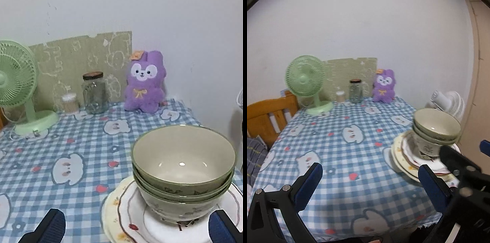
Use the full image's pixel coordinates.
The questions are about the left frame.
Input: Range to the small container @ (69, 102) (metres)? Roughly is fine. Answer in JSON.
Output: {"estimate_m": 0.72}
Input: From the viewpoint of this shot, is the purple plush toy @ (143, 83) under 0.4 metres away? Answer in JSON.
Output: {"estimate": false}
